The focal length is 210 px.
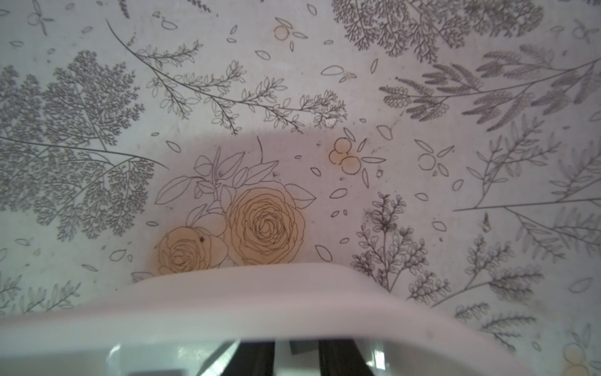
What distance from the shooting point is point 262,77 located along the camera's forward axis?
10.7 cm

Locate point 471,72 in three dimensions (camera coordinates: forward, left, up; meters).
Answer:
(0.105, -0.087, 0.051)

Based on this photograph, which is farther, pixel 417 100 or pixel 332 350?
pixel 417 100

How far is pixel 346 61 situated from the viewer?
106 millimetres

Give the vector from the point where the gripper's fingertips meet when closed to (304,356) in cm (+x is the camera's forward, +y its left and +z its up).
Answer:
(0.0, -0.4, -2.3)

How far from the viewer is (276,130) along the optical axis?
0.346ft

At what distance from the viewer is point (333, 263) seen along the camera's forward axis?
0.330 ft

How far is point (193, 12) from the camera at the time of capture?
110 mm

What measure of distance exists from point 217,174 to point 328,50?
81 mm

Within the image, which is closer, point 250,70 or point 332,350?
point 332,350

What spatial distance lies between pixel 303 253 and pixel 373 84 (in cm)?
8.6

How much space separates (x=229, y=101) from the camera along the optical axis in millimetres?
107

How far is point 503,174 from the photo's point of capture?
0.10 metres

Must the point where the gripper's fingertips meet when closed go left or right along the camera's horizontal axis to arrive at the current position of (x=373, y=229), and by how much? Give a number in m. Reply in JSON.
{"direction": "right", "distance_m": 0.038}

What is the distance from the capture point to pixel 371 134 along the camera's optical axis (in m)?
0.10

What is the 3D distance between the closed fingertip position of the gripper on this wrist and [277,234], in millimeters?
29

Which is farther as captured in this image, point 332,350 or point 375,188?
point 375,188

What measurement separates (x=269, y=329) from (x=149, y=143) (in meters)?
0.10

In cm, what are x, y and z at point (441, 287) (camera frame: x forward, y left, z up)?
(10.0, -6.8, -4.6)

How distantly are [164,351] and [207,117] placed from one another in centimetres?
10.6

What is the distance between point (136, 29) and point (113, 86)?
0.03 m

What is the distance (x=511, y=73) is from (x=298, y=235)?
0.426 ft

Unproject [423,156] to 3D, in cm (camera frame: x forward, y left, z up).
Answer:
(10.3, -6.2, 1.2)

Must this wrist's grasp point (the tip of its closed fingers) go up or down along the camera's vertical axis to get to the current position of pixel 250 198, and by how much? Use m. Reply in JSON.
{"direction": "up", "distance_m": 0.043}

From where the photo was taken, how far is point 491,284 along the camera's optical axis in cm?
9.9
